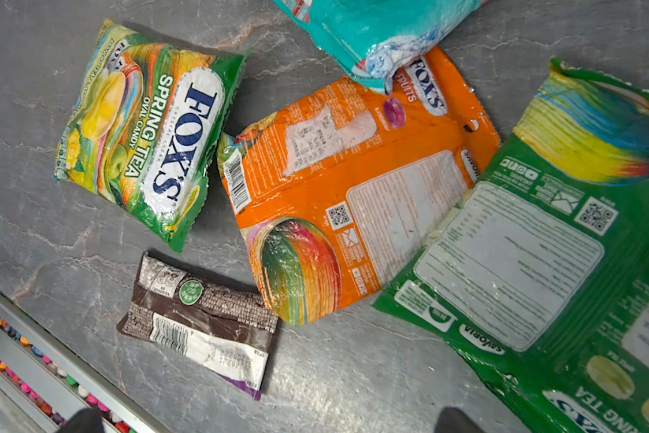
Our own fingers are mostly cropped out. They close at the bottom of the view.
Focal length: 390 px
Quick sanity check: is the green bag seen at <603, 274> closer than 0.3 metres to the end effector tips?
Yes
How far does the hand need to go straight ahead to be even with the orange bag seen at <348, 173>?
13.6 centimetres
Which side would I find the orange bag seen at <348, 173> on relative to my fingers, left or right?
Right
